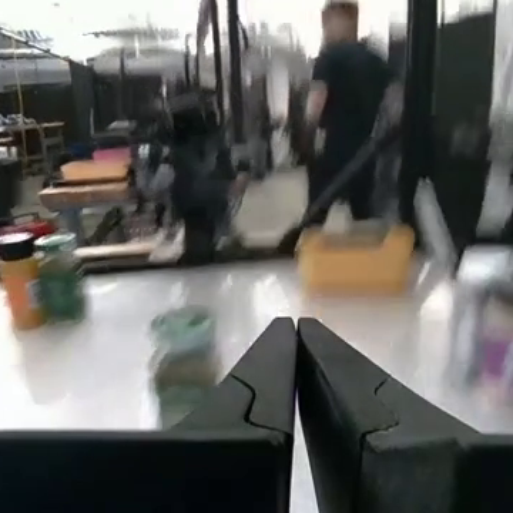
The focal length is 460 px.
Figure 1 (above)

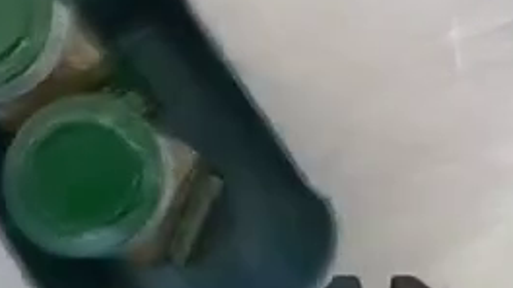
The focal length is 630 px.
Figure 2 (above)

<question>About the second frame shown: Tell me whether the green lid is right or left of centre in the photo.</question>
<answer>left</answer>
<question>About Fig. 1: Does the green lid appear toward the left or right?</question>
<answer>left</answer>
